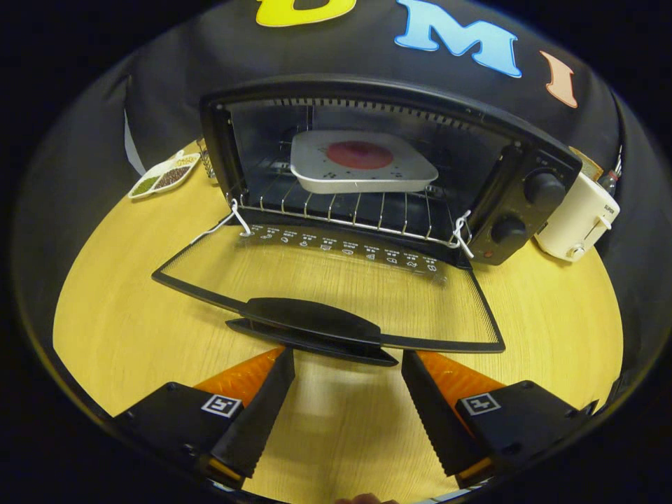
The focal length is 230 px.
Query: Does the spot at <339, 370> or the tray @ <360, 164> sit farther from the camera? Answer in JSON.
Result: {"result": "tray @ <360, 164>"}
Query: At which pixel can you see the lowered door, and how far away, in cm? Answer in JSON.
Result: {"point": [325, 273], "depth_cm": 21.5}
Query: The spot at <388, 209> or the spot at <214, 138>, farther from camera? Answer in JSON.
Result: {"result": "spot at <388, 209>"}
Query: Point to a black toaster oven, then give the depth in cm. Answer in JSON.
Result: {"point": [388, 168], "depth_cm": 22.3}
